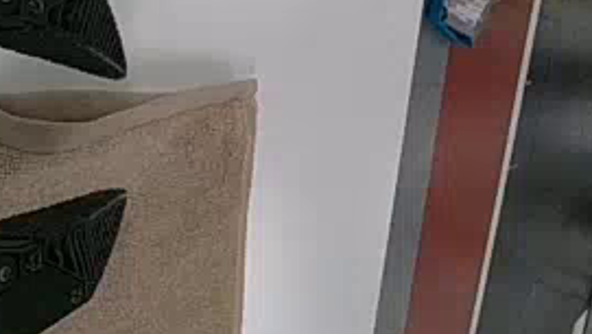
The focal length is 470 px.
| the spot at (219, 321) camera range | 34.9 cm |
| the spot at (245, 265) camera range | 35.2 cm |
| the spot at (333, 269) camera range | 42.9 cm |
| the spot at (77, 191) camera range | 25.2 cm |
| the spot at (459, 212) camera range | 255.3 cm |
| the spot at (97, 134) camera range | 24.6 cm |
